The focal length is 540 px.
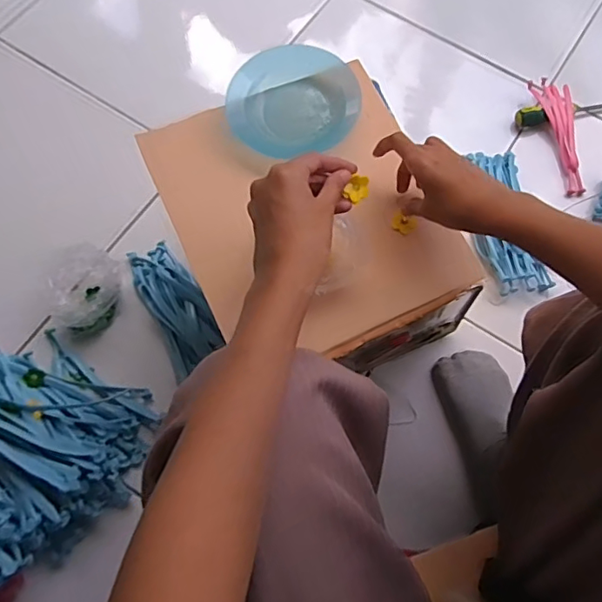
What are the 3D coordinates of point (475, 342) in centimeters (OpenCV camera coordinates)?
(23.6, 5.3, 69.3)

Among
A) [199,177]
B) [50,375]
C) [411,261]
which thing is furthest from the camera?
[50,375]

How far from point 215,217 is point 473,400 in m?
0.375

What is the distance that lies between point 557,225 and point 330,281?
200mm

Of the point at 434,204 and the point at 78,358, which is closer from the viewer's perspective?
the point at 434,204

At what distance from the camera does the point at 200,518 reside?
0.274m

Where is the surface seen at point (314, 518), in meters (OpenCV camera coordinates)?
(0.013, 0.131, 0.349)

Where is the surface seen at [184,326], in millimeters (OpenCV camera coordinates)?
(-138, 27, 729)

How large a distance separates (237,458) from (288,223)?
0.484 feet

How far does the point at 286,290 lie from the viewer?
1.120 feet

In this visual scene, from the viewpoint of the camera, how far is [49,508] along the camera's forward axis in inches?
25.65

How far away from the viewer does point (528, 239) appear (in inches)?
14.05

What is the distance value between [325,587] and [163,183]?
368mm

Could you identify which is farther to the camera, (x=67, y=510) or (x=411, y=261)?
(x=67, y=510)

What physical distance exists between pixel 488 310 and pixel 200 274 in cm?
39.7

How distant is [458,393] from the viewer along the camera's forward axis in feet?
2.159

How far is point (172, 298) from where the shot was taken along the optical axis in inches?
29.03

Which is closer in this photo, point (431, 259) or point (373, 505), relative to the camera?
point (373, 505)

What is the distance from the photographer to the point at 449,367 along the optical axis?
26.60 inches

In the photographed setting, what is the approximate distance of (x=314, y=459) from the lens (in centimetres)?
35.0

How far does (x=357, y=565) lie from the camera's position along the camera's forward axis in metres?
0.365

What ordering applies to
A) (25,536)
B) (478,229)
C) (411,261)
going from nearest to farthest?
1. (478,229)
2. (411,261)
3. (25,536)

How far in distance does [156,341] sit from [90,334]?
7.8 cm
